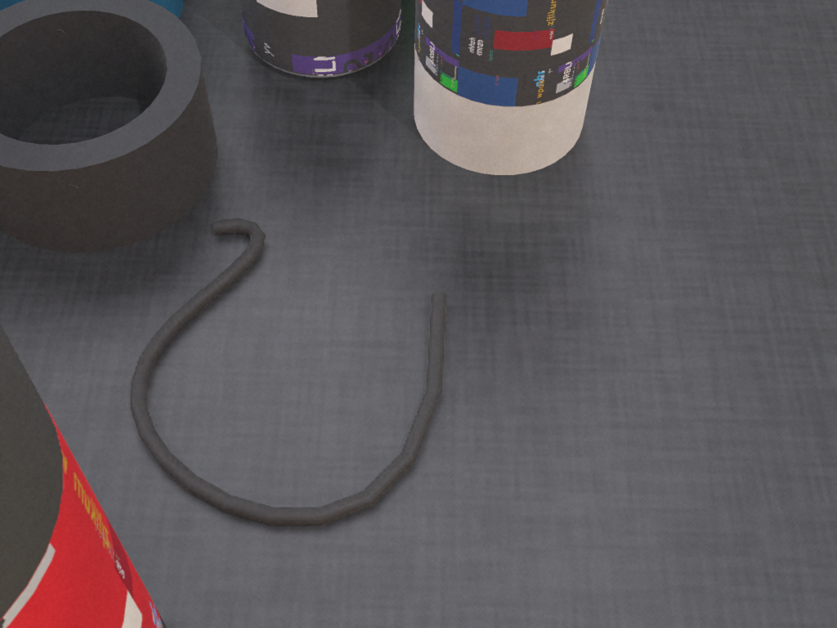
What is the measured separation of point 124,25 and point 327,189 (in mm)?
107

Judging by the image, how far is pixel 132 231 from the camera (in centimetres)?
42.0

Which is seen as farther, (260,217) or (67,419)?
(260,217)

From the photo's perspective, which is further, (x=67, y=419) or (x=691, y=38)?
(x=691, y=38)

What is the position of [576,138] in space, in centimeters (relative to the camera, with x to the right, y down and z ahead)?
(6.9, -7.7, 46.0)

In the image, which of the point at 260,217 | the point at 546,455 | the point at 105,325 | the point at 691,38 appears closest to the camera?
the point at 546,455

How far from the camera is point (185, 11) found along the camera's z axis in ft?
1.666

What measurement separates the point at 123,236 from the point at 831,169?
30.0cm

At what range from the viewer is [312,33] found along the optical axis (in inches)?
17.97

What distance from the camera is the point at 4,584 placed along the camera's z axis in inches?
7.20

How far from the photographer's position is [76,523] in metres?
0.209

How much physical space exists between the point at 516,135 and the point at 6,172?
19.8cm

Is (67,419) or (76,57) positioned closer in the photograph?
(67,419)

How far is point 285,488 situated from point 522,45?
184 millimetres

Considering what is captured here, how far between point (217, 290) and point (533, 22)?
0.512ft

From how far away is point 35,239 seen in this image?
1.375 ft

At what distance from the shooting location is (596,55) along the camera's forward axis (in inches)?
16.86

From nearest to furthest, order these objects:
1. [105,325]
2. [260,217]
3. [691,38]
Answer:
[105,325], [260,217], [691,38]

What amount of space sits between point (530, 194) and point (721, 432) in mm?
129

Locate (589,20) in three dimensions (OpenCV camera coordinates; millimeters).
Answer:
(65, -111, 397)

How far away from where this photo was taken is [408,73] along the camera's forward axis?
48.6 cm

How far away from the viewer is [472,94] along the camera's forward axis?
16.39 inches

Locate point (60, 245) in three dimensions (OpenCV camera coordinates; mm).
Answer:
(-143, -27, 419)
